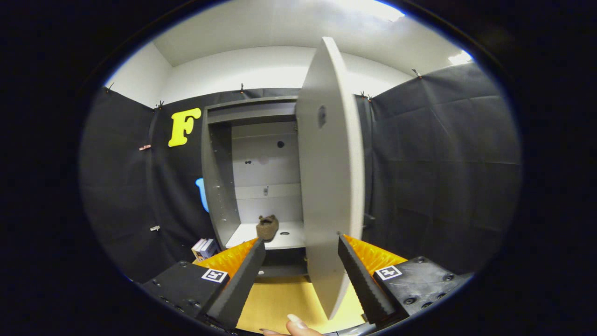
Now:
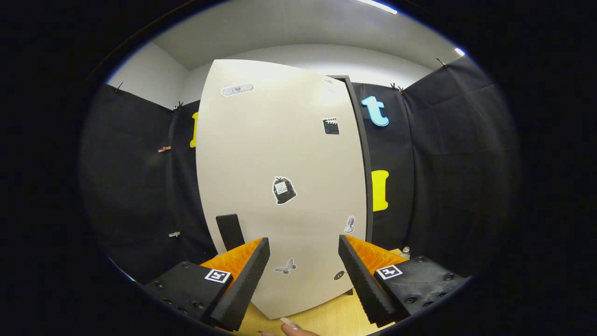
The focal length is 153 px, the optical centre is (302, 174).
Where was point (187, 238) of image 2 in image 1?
[167, 232]
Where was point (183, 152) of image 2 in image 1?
[162, 150]
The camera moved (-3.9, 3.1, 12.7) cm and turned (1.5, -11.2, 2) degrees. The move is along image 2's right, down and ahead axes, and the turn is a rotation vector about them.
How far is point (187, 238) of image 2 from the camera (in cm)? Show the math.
Match in image 1: (167, 232)
Lens distortion: too large to triangulate
Depth by eye: about 72.1 cm
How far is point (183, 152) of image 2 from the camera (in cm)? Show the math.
Match in image 1: (162, 150)
Lens distortion: too large to triangulate
Depth by eye: about 76.7 cm
